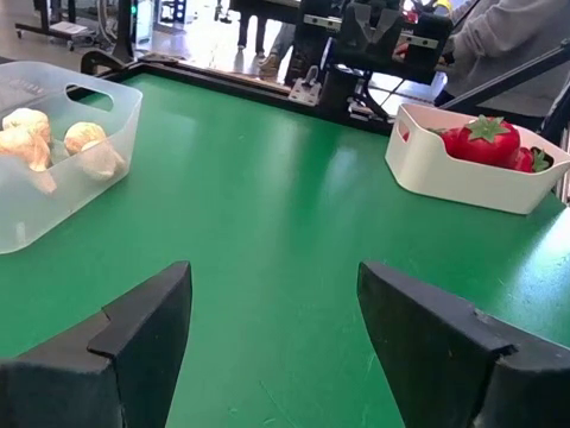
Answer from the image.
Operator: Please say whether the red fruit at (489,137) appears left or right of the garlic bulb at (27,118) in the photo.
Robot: right
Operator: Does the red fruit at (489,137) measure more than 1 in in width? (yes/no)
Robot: Yes.
